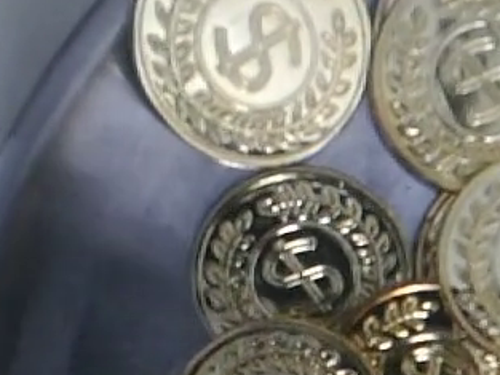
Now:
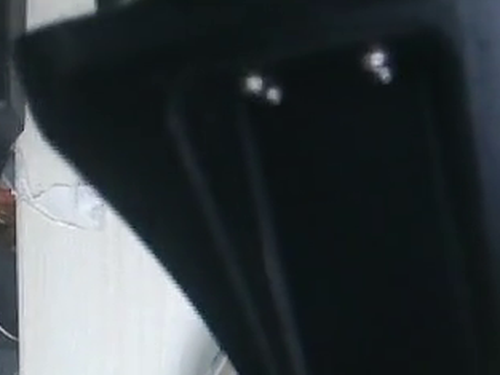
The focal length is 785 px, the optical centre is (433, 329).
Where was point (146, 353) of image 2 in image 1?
out of view
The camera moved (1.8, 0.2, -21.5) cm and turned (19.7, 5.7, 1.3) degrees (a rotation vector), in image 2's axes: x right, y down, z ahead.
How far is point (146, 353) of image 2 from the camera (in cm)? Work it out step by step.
In image 1: out of view, so can't triangulate
Estimated depth ≈ 32.9 cm
